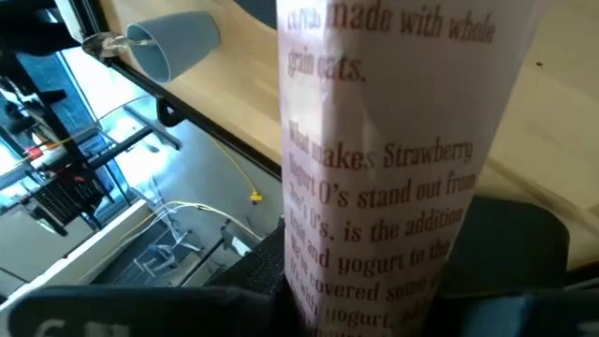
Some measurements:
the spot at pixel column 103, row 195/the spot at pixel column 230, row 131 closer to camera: the spot at pixel column 230, row 131
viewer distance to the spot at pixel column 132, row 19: 0.530 m
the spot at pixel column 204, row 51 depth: 0.424 m
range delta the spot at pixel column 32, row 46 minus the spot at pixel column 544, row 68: 1.652 m
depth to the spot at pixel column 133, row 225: 4.468 m
